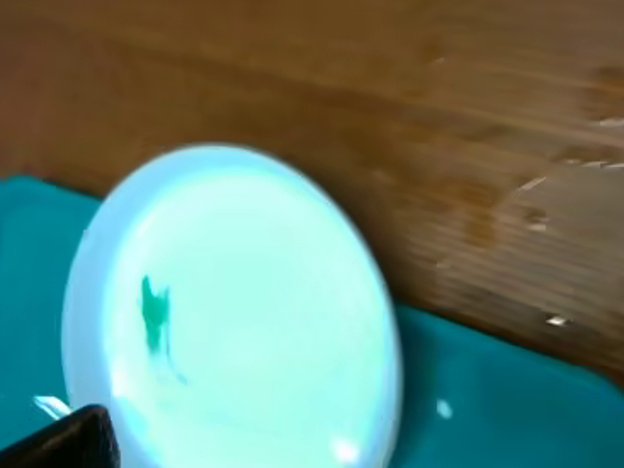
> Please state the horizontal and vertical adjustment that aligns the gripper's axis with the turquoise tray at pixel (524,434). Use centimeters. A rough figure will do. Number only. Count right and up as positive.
[6, -10]
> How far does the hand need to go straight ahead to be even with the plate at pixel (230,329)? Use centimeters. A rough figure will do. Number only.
16
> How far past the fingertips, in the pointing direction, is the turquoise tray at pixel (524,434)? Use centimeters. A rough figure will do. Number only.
10
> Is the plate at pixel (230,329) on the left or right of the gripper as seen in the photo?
left
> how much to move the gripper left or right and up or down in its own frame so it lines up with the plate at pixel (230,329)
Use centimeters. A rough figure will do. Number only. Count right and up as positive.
[-7, -8]
